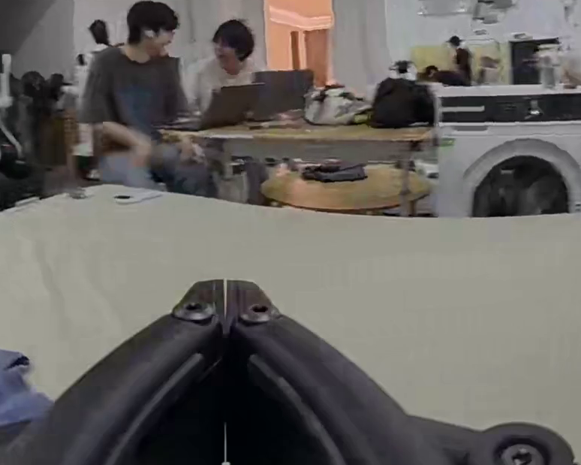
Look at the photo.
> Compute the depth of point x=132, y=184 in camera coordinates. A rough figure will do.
Roughly 180 cm
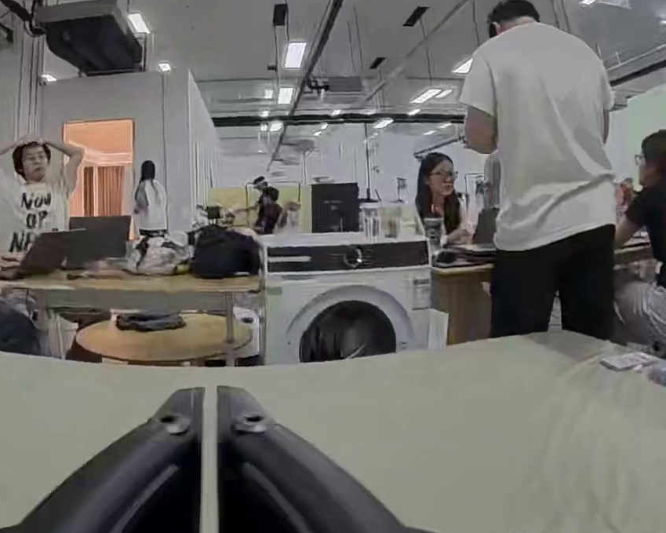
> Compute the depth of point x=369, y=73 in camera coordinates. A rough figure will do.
Roughly 888 cm
